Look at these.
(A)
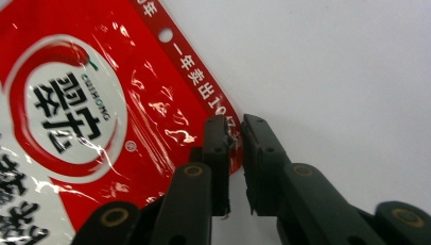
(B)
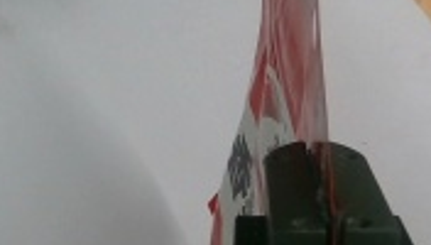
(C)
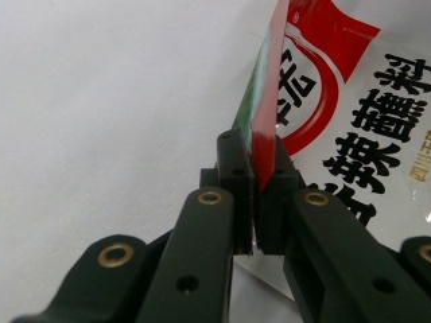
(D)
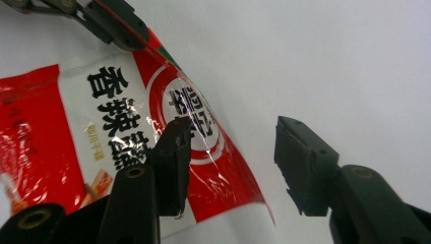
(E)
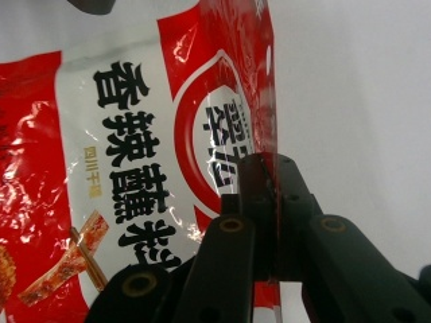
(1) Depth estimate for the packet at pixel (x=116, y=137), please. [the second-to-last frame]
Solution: 15.8 centimetres.
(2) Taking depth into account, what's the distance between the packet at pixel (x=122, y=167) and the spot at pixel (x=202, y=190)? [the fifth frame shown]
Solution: 4.2 centimetres.
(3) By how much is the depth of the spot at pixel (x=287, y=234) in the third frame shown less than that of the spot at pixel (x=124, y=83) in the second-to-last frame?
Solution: 9.0 centimetres.
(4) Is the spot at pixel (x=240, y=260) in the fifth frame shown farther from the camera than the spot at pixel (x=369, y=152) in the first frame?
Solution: Nope.
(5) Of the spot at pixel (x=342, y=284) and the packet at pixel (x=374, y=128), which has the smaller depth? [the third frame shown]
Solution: The spot at pixel (x=342, y=284).
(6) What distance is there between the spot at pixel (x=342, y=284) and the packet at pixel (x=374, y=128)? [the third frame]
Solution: 9.8 centimetres.
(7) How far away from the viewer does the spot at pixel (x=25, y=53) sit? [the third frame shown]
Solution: 18.2 centimetres.
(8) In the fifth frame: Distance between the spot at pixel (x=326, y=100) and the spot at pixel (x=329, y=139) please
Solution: 2.2 centimetres.
